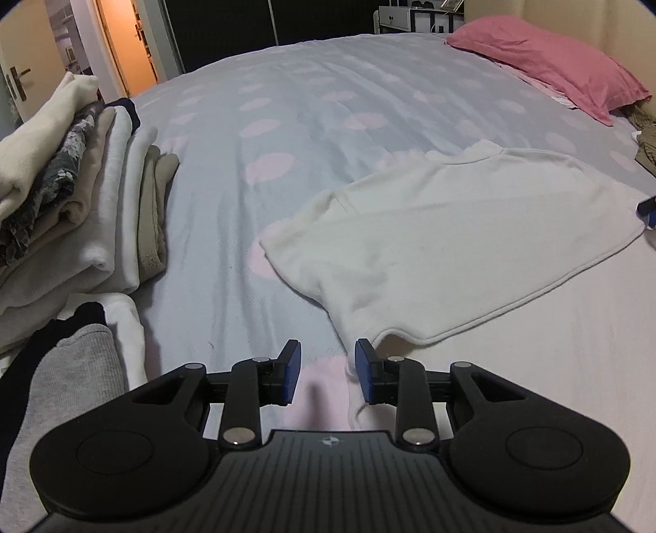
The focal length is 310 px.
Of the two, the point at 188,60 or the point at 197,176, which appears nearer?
the point at 197,176

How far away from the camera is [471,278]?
0.230 metres

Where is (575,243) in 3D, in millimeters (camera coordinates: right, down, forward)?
(260, -30, 242)

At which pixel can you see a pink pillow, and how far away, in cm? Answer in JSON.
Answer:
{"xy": [550, 70], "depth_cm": 54.9}

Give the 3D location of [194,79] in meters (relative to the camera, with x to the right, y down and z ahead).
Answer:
(-0.498, -0.709, 0.874)

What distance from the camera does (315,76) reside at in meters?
0.644

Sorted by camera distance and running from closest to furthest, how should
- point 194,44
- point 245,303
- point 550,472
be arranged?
point 550,472
point 245,303
point 194,44

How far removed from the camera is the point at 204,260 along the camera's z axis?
27.6 centimetres

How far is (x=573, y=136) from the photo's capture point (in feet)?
1.318

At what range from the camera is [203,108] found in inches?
23.50

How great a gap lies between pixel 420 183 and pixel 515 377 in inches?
8.56

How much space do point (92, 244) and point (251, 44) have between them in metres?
2.316

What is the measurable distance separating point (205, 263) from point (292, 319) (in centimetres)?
11.0

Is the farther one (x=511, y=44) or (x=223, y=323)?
(x=511, y=44)

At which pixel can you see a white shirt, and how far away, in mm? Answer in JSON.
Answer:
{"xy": [443, 246], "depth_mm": 255}

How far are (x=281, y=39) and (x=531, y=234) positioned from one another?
2.344m

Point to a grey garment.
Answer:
(62, 377)

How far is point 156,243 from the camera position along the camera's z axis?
26.5 centimetres

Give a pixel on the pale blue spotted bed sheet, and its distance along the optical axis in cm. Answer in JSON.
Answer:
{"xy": [320, 123], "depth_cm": 44.6}

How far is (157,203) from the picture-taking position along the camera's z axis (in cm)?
31.9

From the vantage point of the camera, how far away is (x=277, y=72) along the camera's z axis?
71.6cm

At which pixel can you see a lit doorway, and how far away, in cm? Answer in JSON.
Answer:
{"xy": [123, 53], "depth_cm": 222.0}
